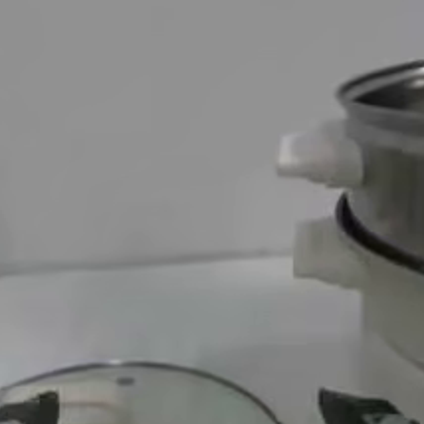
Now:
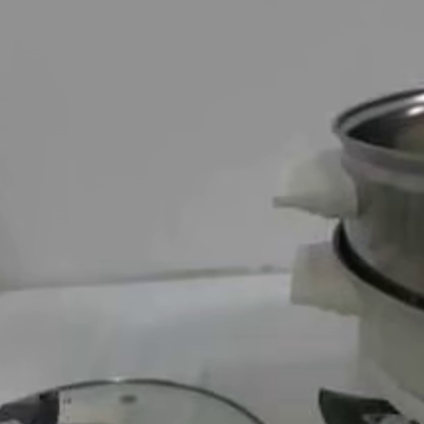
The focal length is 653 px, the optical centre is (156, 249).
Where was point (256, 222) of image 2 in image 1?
[253, 205]
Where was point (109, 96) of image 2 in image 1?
[103, 76]
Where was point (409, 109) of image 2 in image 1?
[413, 81]
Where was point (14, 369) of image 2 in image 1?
[8, 354]
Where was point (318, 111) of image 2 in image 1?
[315, 91]
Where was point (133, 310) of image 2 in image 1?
[129, 294]
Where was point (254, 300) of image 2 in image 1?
[252, 283]
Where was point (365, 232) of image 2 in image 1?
[371, 202]
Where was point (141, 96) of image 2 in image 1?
[135, 76]
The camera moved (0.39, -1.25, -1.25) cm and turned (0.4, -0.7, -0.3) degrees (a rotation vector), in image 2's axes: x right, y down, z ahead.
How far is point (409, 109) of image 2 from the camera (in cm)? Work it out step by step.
Same point in image 1: (413, 81)
Lens distortion: small
Without the rotation = (413, 81) rotated by (-0.4, 0.7, 0.3) degrees = (423, 86)
Shift in y = 86 - 109 = -23 px
Pixels from centre = 86 - 249 = -163 px
Depth = (focal length * move down - pixels from centre * move ahead) / shift = (653 * (-1.25) - (-163) * (-1.25)) / (-23) = (-816.25 - 203.75) / (-23) = -1020 / (-23) = 44.3 cm
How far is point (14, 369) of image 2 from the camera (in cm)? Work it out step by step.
Same point in image 1: (8, 354)
Lens distortion: small
Without the rotation = (8, 354) rotated by (-0.4, 0.7, 0.3) degrees = (16, 358)
Shift in y = 358 - 369 = -11 px
Pixels from centre = 358 - 249 = 109 px
Depth = (focal length * move down - pixels from centre * move ahead) / shift = (653 * (-1.25) - 109 * (-1.25)) / (-11) = (-816.25 - (-136.25)) / (-11) = -680 / (-11) = 61.8 cm
